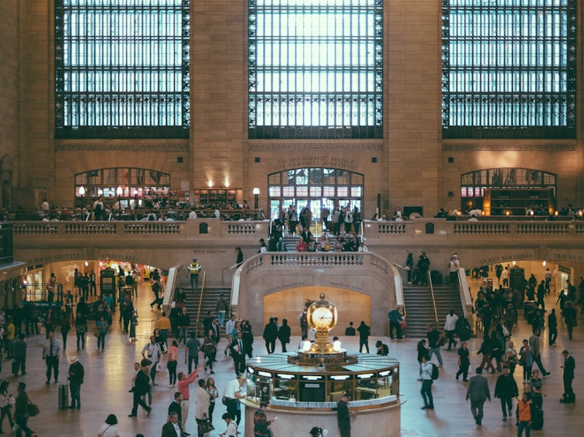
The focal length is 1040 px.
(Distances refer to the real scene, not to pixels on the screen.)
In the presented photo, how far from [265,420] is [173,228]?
24.7 metres

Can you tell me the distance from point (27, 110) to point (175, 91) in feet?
23.9

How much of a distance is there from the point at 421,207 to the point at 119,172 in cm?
1513

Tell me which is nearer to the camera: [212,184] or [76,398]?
[76,398]

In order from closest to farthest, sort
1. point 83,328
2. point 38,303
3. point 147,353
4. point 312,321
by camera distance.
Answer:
point 312,321
point 147,353
point 83,328
point 38,303

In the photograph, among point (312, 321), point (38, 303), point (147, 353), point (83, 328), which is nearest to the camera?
point (312, 321)

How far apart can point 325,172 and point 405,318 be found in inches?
656

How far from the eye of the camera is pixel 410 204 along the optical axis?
5066 centimetres

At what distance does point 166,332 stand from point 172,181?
67.9 feet

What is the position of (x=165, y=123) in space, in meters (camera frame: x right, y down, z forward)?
(-6.27, -4.72, 52.10)

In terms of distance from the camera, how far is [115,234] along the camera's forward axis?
143ft

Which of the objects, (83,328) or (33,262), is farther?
(33,262)

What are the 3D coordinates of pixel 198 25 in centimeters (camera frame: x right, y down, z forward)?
(-449, -929, 5014)

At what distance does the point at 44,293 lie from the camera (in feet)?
145

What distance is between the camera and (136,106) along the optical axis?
171 feet

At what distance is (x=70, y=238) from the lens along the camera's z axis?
43.6m

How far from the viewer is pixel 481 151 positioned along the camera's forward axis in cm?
5150

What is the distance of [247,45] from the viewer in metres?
51.3

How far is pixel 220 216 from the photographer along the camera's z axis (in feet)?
147

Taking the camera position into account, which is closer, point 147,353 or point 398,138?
point 147,353

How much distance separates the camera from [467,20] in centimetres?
5182

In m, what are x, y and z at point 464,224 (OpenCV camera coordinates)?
(7.07, 0.24, 42.62)

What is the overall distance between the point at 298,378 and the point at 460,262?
23.8 meters
